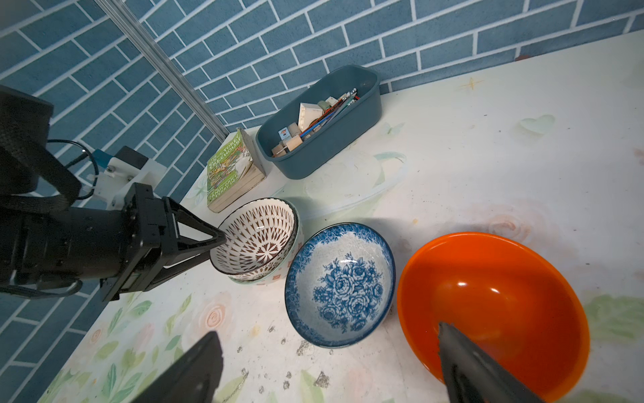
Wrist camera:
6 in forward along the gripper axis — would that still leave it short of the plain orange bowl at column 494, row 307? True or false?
false
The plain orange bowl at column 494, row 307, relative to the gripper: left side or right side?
The plain orange bowl at column 494, row 307? right.
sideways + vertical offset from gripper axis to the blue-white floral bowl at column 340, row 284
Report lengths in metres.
It's 0.017 m to the right and 0.107 m down.
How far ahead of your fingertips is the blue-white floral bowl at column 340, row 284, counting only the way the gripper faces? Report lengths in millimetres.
About 140 mm.
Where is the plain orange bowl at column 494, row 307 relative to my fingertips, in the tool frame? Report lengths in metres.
The fingertips will meet the plain orange bowl at column 494, row 307 after a gripper-frame move of 0.143 m to the right, 0.068 m down and 0.076 m forward.
